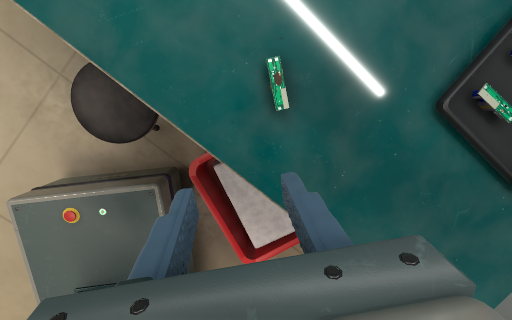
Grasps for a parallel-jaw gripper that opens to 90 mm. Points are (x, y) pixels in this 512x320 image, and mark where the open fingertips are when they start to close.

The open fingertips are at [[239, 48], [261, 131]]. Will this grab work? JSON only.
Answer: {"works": false, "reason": "misses"}

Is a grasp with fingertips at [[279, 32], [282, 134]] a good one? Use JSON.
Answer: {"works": true}

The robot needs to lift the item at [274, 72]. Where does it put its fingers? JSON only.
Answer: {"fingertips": [[257, 89], [295, 81]]}

